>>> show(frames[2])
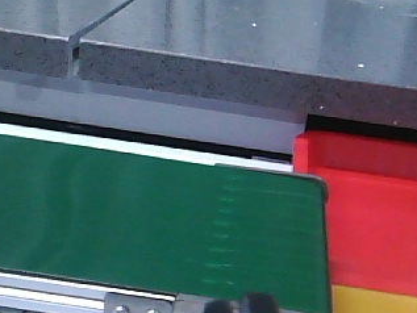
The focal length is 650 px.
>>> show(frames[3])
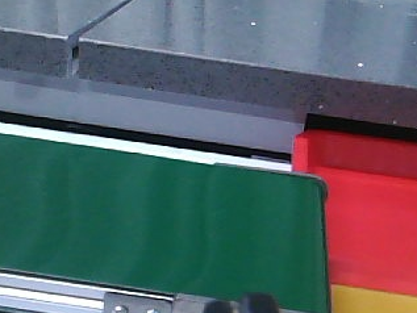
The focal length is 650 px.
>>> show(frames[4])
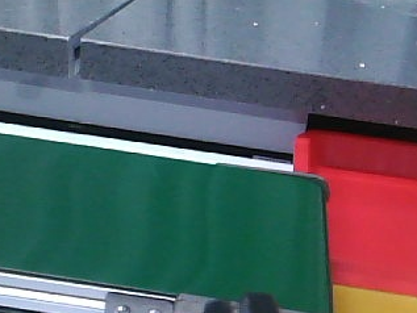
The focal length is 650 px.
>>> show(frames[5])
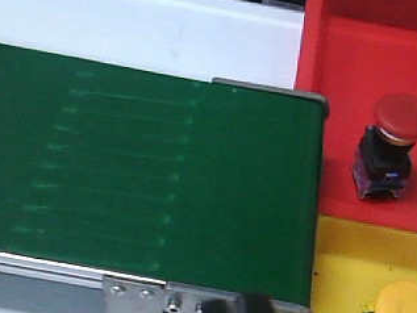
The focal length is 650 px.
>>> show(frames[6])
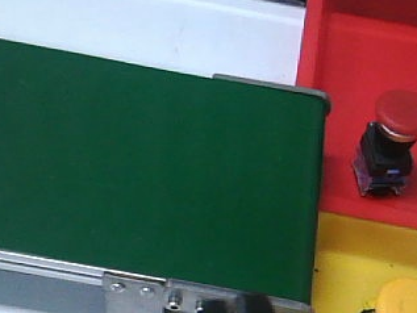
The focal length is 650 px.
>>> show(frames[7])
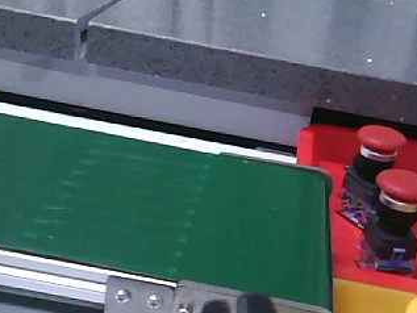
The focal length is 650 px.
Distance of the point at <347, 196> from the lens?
about 51.3 centimeters
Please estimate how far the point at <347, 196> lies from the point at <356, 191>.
about 1.2 centimeters
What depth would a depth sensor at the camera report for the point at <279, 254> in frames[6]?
about 35.1 centimeters
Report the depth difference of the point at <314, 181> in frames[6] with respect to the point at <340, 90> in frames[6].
about -13.9 centimeters
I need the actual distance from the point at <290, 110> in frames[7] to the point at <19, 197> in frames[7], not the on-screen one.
about 30.9 centimeters
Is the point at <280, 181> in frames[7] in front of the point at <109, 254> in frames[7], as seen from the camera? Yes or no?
no
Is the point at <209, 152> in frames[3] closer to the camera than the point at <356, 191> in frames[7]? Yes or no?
no
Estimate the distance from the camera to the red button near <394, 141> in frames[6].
about 41.3 centimeters
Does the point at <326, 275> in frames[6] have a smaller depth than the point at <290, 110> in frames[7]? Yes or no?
yes
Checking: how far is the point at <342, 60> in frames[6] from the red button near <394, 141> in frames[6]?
about 14.7 centimeters
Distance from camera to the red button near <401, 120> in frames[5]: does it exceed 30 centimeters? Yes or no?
yes
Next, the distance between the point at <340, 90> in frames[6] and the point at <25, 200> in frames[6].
about 27.4 centimeters
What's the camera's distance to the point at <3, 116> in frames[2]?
about 65.0 centimeters
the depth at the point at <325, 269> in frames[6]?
about 42.5 centimeters
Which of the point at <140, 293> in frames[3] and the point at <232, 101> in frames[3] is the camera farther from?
the point at <232, 101> in frames[3]
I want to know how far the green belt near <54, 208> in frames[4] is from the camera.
about 37.2 centimeters
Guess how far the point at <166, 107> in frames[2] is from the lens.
about 62.2 centimeters
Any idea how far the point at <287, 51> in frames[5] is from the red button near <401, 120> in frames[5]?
about 16.6 centimeters
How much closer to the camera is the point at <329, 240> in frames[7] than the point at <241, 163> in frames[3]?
24.5 centimeters
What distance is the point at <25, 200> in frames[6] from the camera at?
about 36.0 centimeters
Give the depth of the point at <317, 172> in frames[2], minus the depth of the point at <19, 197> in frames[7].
24.4 centimeters
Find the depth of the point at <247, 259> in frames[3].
about 34.3 centimeters
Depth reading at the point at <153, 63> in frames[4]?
about 59.4 centimeters
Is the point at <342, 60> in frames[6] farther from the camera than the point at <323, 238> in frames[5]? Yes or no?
yes
